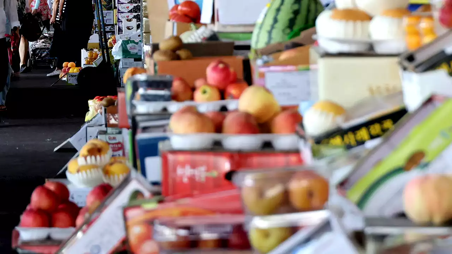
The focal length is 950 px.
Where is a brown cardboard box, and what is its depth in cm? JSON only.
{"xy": [196, 67], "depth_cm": 296.6}
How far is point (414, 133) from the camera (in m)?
1.665
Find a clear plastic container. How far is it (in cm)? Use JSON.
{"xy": [284, 189], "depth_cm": 167.0}
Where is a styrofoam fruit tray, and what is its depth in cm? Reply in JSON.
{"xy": [233, 141], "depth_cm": 204.9}
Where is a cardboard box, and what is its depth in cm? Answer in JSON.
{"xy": [214, 168], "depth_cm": 197.3}
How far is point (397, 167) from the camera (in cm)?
166.4
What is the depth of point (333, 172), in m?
1.717
